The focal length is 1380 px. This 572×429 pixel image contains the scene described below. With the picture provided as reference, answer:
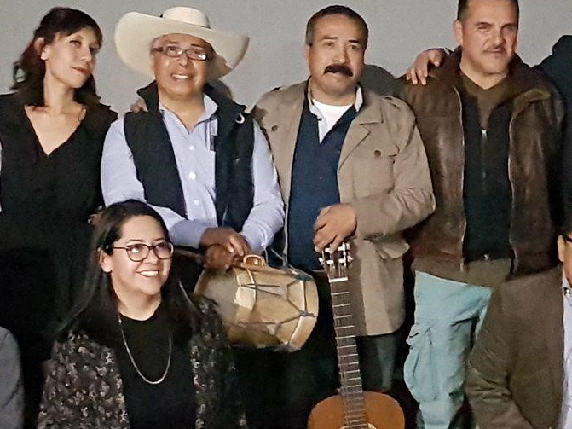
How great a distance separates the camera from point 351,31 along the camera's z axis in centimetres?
344

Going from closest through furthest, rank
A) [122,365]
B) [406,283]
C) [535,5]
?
[122,365] < [406,283] < [535,5]

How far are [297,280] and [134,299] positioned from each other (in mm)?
484

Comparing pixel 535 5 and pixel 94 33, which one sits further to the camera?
pixel 535 5

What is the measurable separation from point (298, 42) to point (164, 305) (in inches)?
63.5

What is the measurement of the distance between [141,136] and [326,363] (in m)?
0.76

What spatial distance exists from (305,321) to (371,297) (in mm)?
241

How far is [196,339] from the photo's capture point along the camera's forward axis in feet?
9.85

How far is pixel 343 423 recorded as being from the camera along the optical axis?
10.9 ft

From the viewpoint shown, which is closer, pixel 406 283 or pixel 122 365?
pixel 122 365

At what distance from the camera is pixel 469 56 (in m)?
3.49

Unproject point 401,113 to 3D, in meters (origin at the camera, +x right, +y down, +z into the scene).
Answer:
(0.29, -0.25, 3.47)

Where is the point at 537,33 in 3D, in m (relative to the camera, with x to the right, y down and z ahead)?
(0.82, -0.59, 4.45)

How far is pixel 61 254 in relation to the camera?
343 centimetres

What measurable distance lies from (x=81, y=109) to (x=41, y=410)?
0.91m

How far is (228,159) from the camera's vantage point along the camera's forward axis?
3477 millimetres

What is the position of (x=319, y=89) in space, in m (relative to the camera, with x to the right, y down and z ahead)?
(0.09, -0.32, 3.50)

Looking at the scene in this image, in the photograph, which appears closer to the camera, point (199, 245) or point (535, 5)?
point (199, 245)

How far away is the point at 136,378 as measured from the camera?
2973 mm

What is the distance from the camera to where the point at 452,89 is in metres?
3.49

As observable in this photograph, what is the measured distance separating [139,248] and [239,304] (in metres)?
0.43

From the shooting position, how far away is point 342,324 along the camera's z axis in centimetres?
338

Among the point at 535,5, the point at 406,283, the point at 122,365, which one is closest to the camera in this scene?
the point at 122,365
